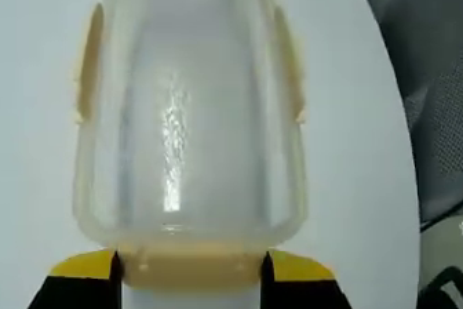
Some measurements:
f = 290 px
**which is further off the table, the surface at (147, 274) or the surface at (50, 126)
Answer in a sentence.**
The surface at (147, 274) is higher.

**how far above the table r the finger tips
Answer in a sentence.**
I'd estimate 86mm.

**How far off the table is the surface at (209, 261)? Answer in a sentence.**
It's 97mm up.

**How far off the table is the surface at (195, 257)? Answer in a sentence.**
Its height is 97mm.

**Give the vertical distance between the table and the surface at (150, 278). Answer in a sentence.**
It's 94mm up.

